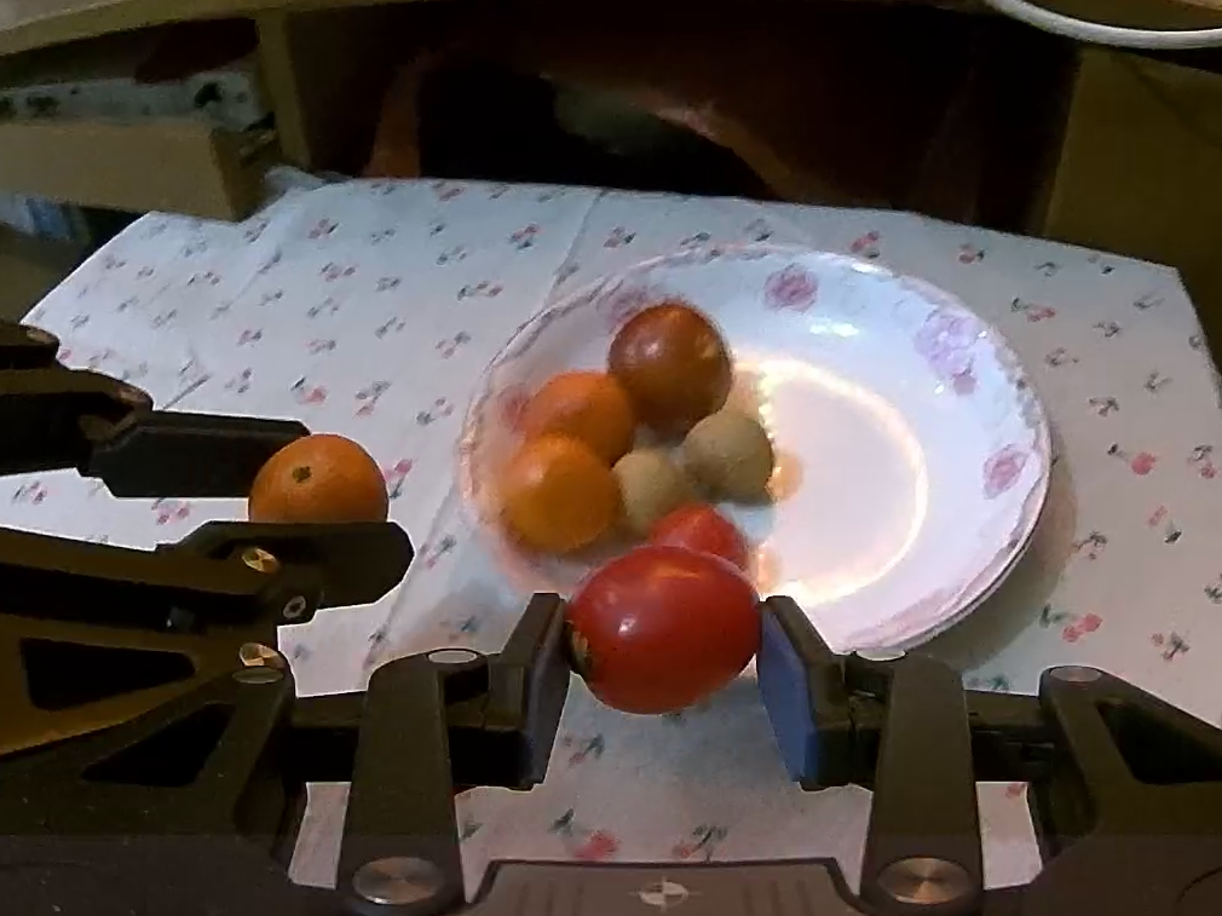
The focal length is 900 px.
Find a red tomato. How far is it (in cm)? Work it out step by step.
Pixel: (663, 628)
Edge pixels: (634, 550), (696, 703)
Apparent span = √((696 − 634)² + (703 − 550)²) = 165 px
Real span ≈ 2.6 cm
Distance = focal length × real span / apparent span = 900 × 2.6 / 165 = 14.2 cm
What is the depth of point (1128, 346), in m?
0.330
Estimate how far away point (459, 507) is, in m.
0.298
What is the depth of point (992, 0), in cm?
31.0
